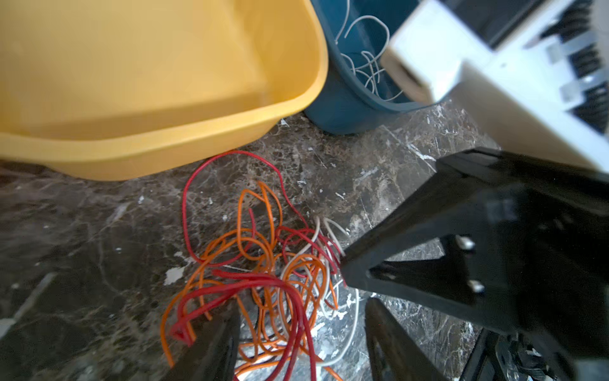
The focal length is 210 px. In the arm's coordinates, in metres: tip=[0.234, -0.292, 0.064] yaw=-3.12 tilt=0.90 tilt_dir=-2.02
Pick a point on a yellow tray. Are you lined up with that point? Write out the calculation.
Yellow tray: at (138, 86)
Spot straight below the gripper: (257, 297)
Gap right in the image ≈ -0.085 m
Gap up in the image ≈ 0.116 m
Image right, in the arm's axes = (cos(yaw), sin(yaw)) = (cos(-3.12), sin(-3.12)) = (-1.000, -0.022)
Image up, in the arm's axes = (-sin(yaw), cos(yaw)) = (0.022, -1.000)
Move = gap right × image right + gap up × image up = -0.085 × (-1.000, -0.022) + 0.116 × (0.022, -1.000) = (0.088, -0.114) m
Target = tip + move = (0.234, -0.292) + (0.088, -0.114) = (0.322, -0.406) m
Distance to move = √(0.088² + (-0.114)²) = 0.144 m
Lined up (within 0.02 m)? 0.144 ≥ 0.02, so no
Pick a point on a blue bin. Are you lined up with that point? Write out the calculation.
Blue bin: at (347, 110)
Spot straight below the gripper: (257, 297)
Gap right in the image ≈ 0.046 m
Gap up in the image ≈ 0.121 m
Image right, in the arm's axes = (cos(yaw), sin(yaw)) = (cos(-3.12), sin(-3.12)) = (-1.000, -0.022)
Image up, in the arm's axes = (-sin(yaw), cos(yaw)) = (0.022, -1.000)
Move = gap right × image right + gap up × image up = 0.046 × (-1.000, -0.022) + 0.121 × (0.022, -1.000) = (-0.043, -0.122) m
Target = tip + move = (0.234, -0.292) + (-0.043, -0.122) = (0.191, -0.414) m
Distance to move = √((-0.043)² + (-0.122)²) = 0.129 m
Lined up (within 0.02 m)? 0.129 ≥ 0.02, so no
